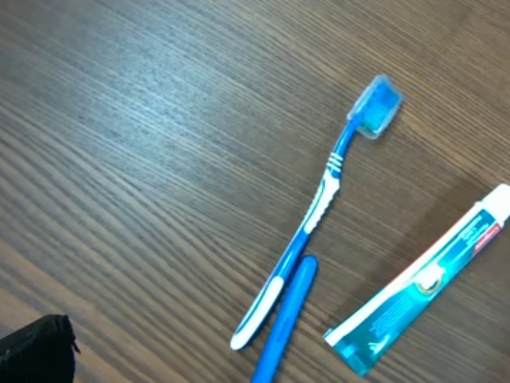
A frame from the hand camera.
What forward advance puts the fingertips level with the toothpaste tube @ 372,329?
Answer:
13.3 cm
For the toothpaste tube @ 372,329, what's the left/right correction for the gripper?
Answer:
right 4.4 cm
With 7 cm more along my pointing direction, would I still be short of the slim blue handle @ 274,350?
Answer:
yes
How far must the arm move sideways so the gripper is aligned with the slim blue handle @ 274,350?
Answer:
left 1.3 cm
From the gripper's perspective, how far above or below its aim is the slim blue handle @ 274,350?
Answer:
down 13.2 cm
